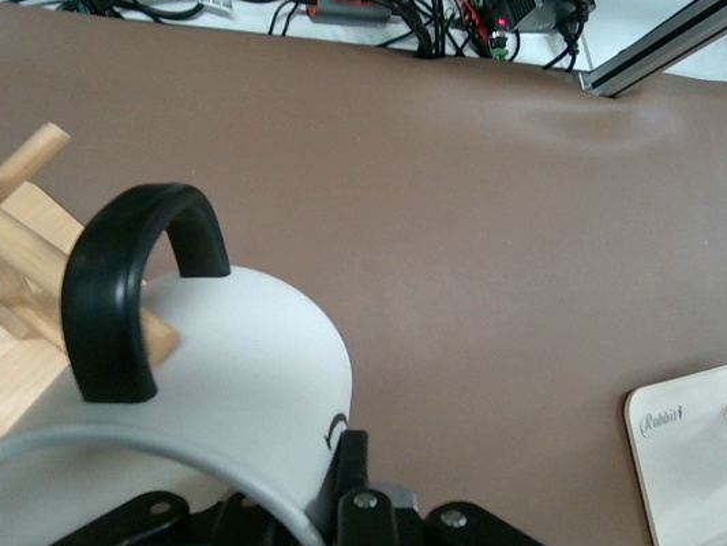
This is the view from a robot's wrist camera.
Between the black handle at (130, 288) and pixel (67, 195), the one more in the foreground is the black handle at (130, 288).
Weighing pixel (209, 455) against pixel (364, 320) for camera distance, the nearer is pixel (209, 455).
Between pixel (23, 85) and pixel (581, 479), the one closer to the camera is pixel (23, 85).
The estimated depth of pixel (293, 280) from the camera is forty-nine centimetres.
